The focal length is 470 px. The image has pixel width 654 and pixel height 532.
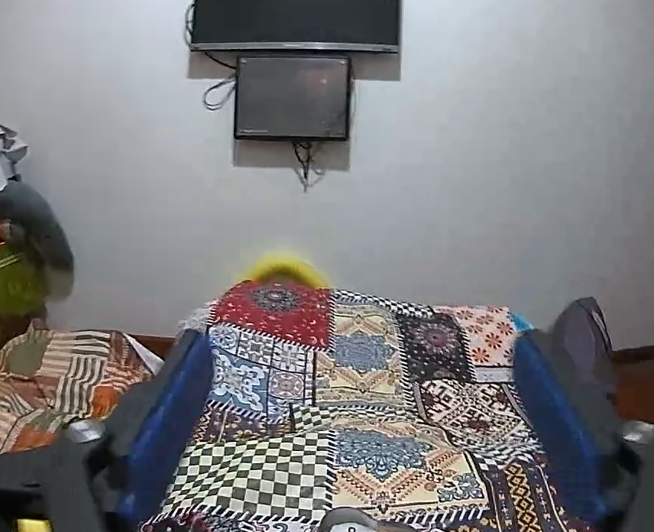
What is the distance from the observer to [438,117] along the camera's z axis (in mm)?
1568

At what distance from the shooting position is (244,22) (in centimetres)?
141.5

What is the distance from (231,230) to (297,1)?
84.1 centimetres

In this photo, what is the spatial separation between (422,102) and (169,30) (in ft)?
3.15

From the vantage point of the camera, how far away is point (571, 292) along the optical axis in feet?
5.75

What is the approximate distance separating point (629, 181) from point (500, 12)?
0.88 meters

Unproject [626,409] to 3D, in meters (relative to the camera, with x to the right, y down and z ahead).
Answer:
(1.158, 0.605, 1.524)

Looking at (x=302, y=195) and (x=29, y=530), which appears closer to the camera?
(x=29, y=530)

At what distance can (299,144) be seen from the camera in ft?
5.23

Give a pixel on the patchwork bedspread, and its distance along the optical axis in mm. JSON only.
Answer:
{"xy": [355, 394], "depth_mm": 815}

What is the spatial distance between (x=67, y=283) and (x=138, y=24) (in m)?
1.06

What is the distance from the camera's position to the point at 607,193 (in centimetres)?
164.0

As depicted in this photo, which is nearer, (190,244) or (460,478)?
(460,478)

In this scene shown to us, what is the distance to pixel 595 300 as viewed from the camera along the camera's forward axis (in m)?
1.66

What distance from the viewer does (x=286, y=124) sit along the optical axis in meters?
1.50

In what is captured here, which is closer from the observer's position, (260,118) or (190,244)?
(260,118)

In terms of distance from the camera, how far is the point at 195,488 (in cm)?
48.2

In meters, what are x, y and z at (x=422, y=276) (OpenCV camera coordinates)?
(0.353, 0.041, 1.728)
